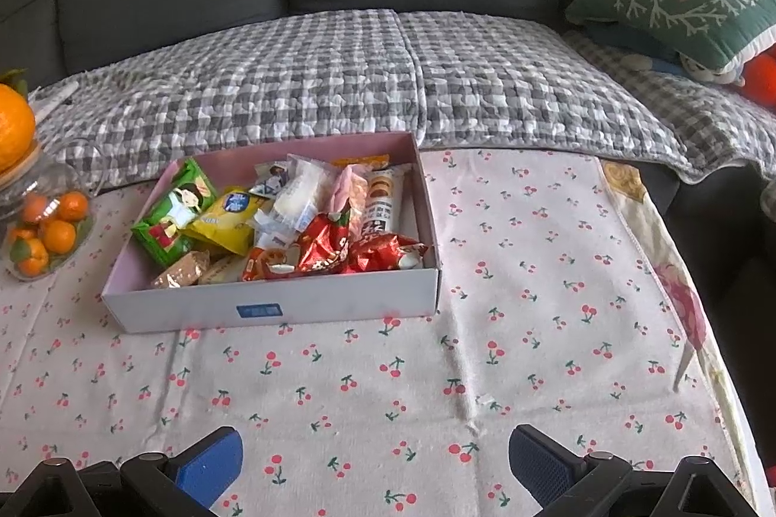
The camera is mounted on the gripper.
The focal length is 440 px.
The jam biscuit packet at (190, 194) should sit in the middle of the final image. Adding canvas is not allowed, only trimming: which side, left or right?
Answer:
Right
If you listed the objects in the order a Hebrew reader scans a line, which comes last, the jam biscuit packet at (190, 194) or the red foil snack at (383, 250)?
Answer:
The jam biscuit packet
